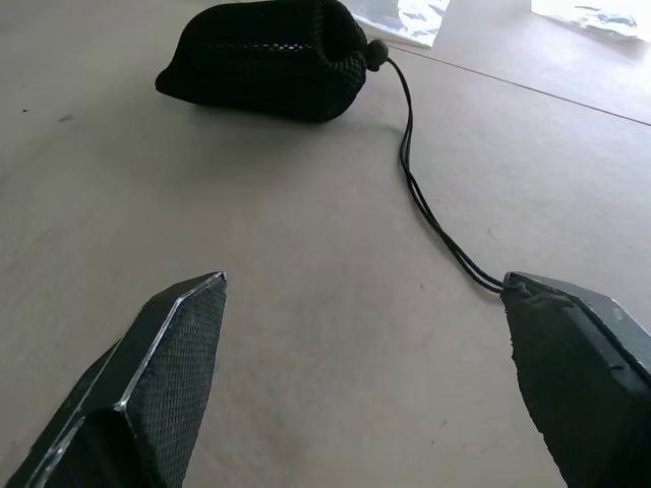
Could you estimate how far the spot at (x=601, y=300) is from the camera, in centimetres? Roughly 7.4 centimetres.
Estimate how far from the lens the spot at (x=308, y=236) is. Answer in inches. Roughly 8.5 inches.
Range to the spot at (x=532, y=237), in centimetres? Roughly 23.0 centimetres.
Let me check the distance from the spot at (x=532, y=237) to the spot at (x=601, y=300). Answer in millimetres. Roughly 171 millimetres.
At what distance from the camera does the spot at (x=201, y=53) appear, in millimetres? Roughly 236 millimetres.
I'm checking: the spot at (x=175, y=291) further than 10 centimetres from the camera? Nope.
